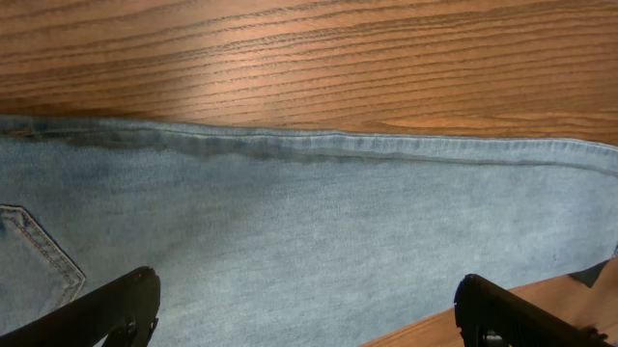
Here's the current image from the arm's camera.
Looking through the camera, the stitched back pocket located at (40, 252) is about 20.8 cm away.
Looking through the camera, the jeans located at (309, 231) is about 27.9 cm away.
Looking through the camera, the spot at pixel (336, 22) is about 24.3 cm away.
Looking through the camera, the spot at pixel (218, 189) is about 24.1 cm away.
